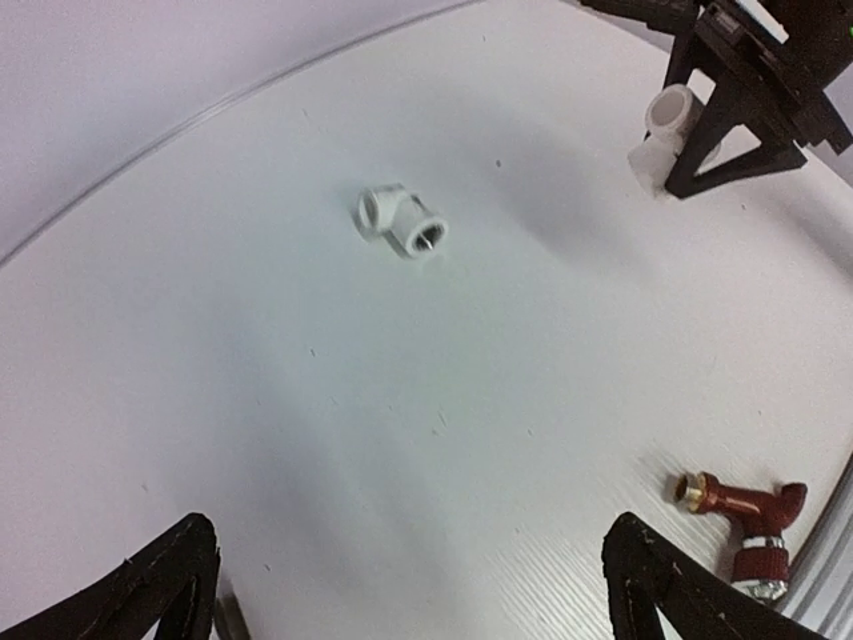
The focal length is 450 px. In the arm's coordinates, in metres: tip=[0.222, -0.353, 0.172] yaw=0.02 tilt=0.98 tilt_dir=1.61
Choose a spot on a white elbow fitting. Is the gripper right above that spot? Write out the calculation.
White elbow fitting: pixel (392, 212)
Spot straight below the gripper: (425, 551)
Error right in the picture ≈ -0.021 m
Error up in the picture ≈ 0.227 m
Picture right, in the arm's axes = (cos(yaw), sin(yaw)) = (cos(0.02), sin(0.02)) = (1.000, 0.020)
Picture up, in the arm's axes = (-sin(yaw), cos(yaw)) = (-0.020, 1.000)
Move = error right * picture right + error up * picture up = -0.021 * (1.000, 0.020) + 0.227 * (-0.020, 1.000) = (-0.026, 0.227) m
Goal = tip + move = (0.222, -0.353) + (-0.026, 0.227) = (0.196, -0.126) m
Length of the move = sqrt((-0.026)^2 + 0.227^2) = 0.228 m
Lined up (within 0.02 m)? 0.228 >= 0.02, so no
